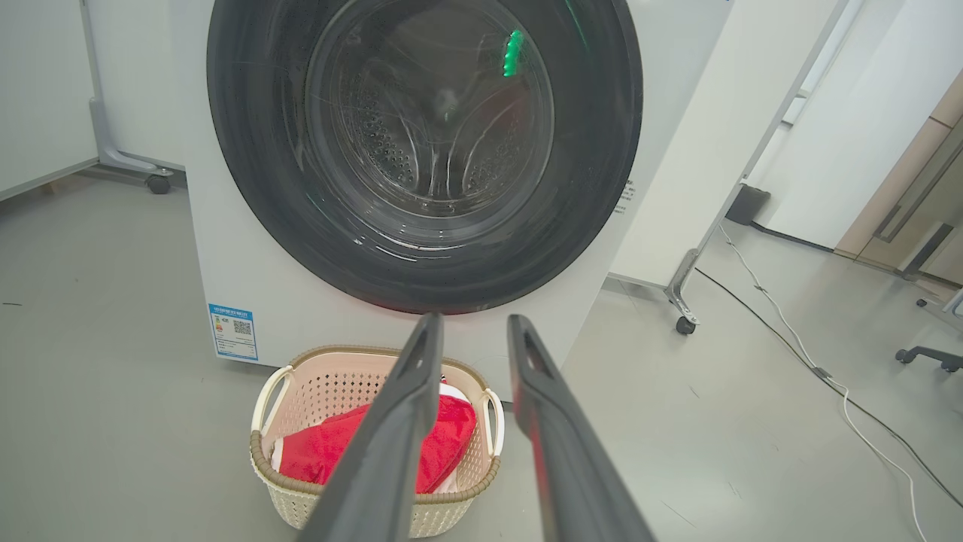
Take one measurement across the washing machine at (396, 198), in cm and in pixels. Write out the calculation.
Physical size ~ 57.8 cm
Edge pixels: (189, 198), (641, 198)
Size in the image = 641 - 189 = 452 px
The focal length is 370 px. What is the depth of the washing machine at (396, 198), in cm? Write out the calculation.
Depth = focal length * physical size / size in the image = 370 * 57.8 / 452 = 47.3 cm
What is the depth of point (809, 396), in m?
1.049
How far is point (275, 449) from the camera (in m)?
0.412
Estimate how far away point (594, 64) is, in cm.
36.9
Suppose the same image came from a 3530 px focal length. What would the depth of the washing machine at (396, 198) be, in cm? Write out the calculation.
Depth = focal length * physical size / size in the image = 3530 * 57.8 / 452 = 451.4 cm
